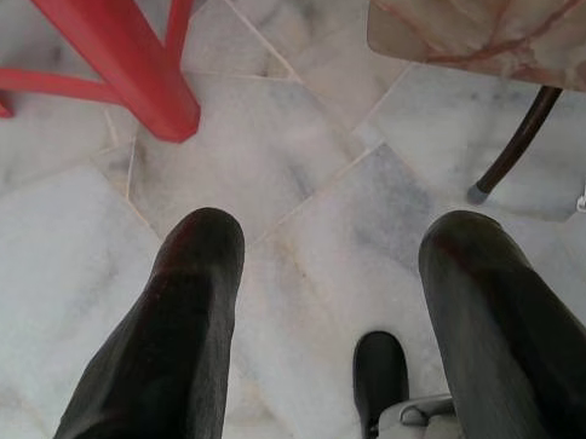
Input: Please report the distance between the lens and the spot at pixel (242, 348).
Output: 666 mm
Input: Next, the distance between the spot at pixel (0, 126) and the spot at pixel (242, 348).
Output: 504 mm
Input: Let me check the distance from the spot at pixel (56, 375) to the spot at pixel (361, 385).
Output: 419 mm
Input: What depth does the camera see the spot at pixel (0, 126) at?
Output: 751 mm
